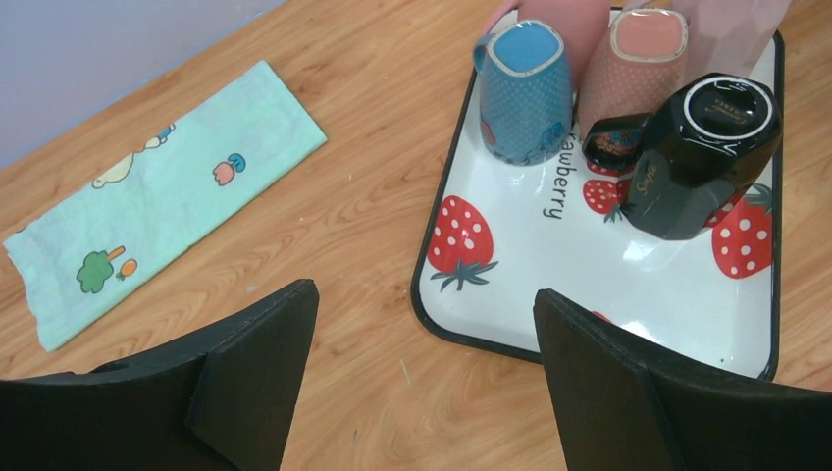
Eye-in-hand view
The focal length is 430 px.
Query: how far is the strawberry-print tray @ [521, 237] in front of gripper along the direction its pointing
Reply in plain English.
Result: For the fingertips to be even with the strawberry-print tray @ [521, 237], the arm must advance 15.8 cm.
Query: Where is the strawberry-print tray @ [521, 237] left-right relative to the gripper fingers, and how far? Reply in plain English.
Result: The lateral shift required before the jaws line up with the strawberry-print tray @ [521, 237] is 8.3 cm to the right.
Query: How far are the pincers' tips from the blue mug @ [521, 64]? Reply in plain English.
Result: The gap from the gripper tips to the blue mug @ [521, 64] is around 22.6 cm.
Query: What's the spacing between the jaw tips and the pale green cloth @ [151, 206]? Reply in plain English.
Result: Measured from the fingertips, the pale green cloth @ [151, 206] is 43.5 cm away.
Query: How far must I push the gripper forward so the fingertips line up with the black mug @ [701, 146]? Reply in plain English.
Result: The axial distance from the jaws to the black mug @ [701, 146] is 12.6 cm.
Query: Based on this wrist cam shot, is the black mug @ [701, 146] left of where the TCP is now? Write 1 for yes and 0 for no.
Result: 0
